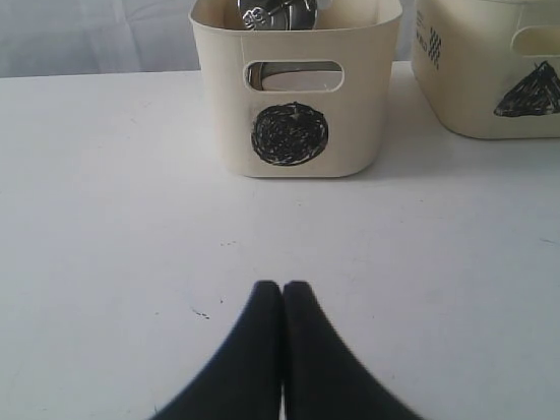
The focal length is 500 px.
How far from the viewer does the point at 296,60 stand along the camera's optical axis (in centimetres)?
37.9

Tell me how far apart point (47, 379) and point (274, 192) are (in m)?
0.231

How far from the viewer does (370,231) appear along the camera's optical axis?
0.406 m

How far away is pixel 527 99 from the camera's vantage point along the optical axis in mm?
472

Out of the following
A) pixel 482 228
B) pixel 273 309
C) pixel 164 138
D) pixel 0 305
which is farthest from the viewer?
pixel 164 138

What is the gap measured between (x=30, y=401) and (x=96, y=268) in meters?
0.108

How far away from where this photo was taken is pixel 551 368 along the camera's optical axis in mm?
302

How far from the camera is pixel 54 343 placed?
32.9 cm

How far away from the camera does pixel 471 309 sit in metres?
0.338

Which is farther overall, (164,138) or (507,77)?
(164,138)

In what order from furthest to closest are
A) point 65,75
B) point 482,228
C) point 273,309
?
point 65,75, point 482,228, point 273,309

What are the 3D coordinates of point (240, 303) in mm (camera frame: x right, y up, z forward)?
(-27, -64, 349)

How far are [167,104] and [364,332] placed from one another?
1.311 ft

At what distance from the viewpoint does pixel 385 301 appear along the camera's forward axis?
346 millimetres

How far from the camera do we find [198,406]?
0.070m

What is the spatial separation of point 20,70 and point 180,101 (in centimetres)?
32.5

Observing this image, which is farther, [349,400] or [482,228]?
[482,228]

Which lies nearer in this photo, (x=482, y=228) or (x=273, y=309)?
(x=273, y=309)

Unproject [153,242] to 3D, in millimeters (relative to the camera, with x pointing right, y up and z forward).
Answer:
(-102, -26, 405)

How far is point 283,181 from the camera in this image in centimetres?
46.8

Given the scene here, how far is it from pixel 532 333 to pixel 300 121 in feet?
0.749

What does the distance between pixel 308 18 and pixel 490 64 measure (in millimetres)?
174

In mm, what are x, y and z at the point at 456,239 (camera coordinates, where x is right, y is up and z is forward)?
(138, -23, 396)
